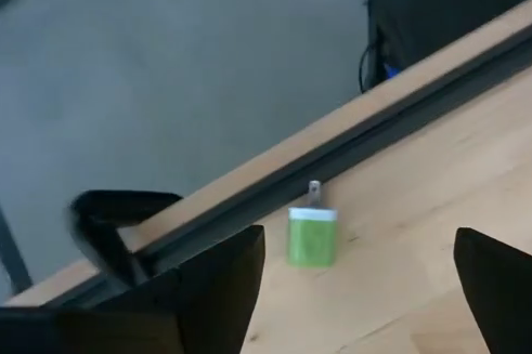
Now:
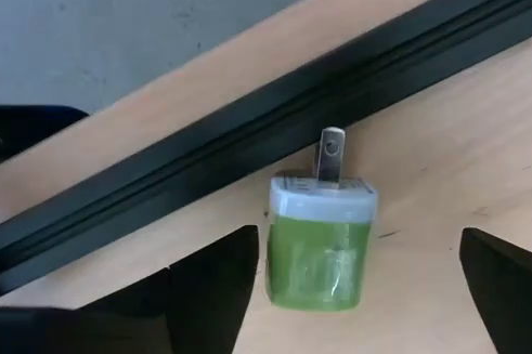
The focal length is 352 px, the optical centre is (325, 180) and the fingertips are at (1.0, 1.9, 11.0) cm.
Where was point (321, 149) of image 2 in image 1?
[309, 192]
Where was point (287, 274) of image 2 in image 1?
[297, 250]
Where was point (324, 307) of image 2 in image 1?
[314, 265]
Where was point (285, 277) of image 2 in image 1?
[297, 252]
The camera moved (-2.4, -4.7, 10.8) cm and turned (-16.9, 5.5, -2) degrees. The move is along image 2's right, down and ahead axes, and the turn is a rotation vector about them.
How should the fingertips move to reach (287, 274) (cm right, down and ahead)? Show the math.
In image 1: (297, 250)
Lens distortion: small
Corrected for the turn = (297, 250) rotated by (16.9, -5.5, 2) degrees = (262, 144)
Parallax in y = 144 - 274 = -130 px
Pixels from centre = 144 - 180 = -36 px
Depth = (focal length * move down - pixels from centre * move ahead) / parallax = (352 * (-4.7) - (-36) * 10.8) / (-130) = (-1654.4 - (-388.8)) / (-130) = -1265.6 / (-130) = 9.7 cm
Right of the camera = (x - centre x) * depth / focal length = (287 - 325) * 9.7 / 352 = -1.0 cm
Down from the camera = (y - centre y) * depth / focal length = (274 - 180) * 9.7 / 352 = 2.6 cm
From the fingertips = (right, down, depth) - fingertips = (-1.0, 2.6, 9.7) - (1.0, 1.9, 11.0) = (-2.0, 0.7, -1.3) cm
Between the fingers? maybe
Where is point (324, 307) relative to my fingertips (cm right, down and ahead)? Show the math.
In image 1: (314, 265)
Lens distortion: small
Corrected for the turn = (314, 265) rotated by (16.9, -5.5, 2) degrees = (279, 159)
Parallax in y = 159 - 307 = -148 px
Pixels from centre = 159 - 180 = -21 px
Depth = (focal length * move down - pixels from centre * move ahead) / parallax = (352 * (-4.7) - (-21) * 10.8) / (-148) = (-1654.4 - (-226.8)) / (-148) = -1427.6 / (-148) = 9.6 cm
Right of the camera = (x - centre x) * depth / focal length = (324 - 325) * 9.6 / 352 = 0.0 cm
Down from the camera = (y - centre y) * depth / focal length = (307 - 180) * 9.6 / 352 = 3.5 cm
From the fingertips = (right, down, depth) - fingertips = (0.0, 3.5, 9.6) - (1.0, 1.9, 11.0) = (-1.0, 1.6, -1.4) cm
Between the fingers? maybe
